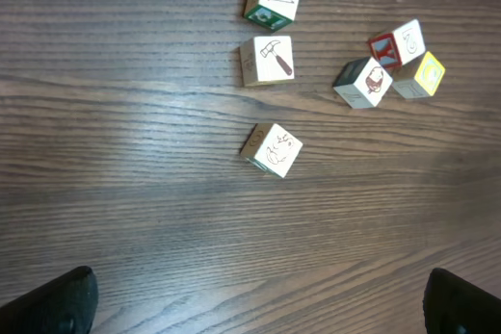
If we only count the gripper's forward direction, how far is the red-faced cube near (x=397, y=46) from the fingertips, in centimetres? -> 21 centimetres
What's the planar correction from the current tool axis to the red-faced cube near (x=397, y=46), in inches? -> right: 5 inches and up: 2 inches
